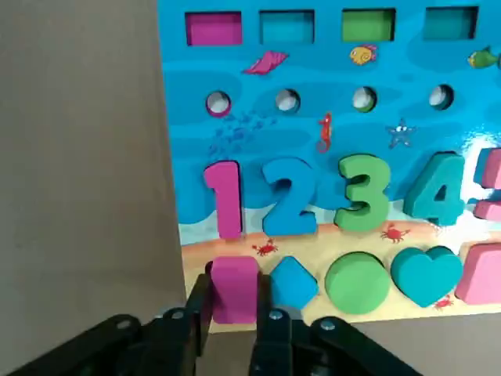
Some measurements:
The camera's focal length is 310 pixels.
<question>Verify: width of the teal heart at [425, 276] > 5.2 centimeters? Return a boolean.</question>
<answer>False</answer>
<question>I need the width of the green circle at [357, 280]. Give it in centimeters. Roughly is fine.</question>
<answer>3</answer>
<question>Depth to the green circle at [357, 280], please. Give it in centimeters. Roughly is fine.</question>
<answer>17</answer>
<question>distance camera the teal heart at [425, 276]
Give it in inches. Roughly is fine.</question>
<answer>7</answer>
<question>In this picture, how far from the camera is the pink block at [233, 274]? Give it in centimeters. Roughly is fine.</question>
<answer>15</answer>
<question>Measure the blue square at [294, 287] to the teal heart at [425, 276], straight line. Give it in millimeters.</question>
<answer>73</answer>
